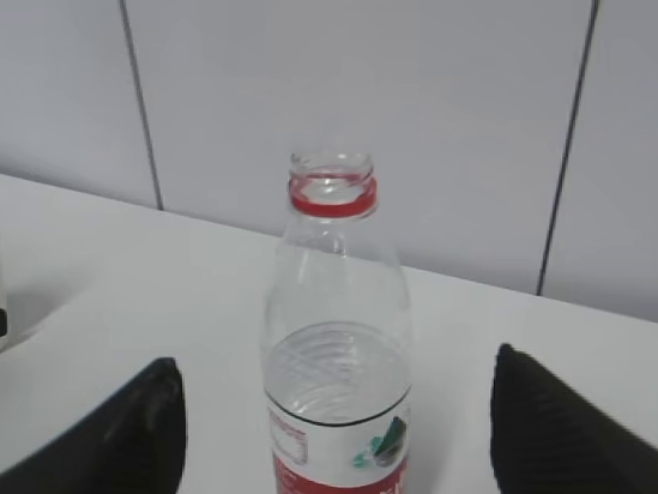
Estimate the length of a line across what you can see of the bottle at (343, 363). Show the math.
True span ~ 5.8 cm
Edges: (263, 363), (408, 363)
Span in pixels = 408 - 263 = 145 px
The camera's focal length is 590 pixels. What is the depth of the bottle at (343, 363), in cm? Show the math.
Distance from the camera = focal length * true span / span in pixels = 590 * 5.8 / 145 = 23.6 cm
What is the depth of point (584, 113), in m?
0.44
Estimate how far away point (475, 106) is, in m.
0.47
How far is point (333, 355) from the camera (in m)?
0.22
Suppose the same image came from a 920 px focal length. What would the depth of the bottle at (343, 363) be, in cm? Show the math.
Distance from the camera = focal length * true span / span in pixels = 920 * 5.8 / 145 = 36.8 cm
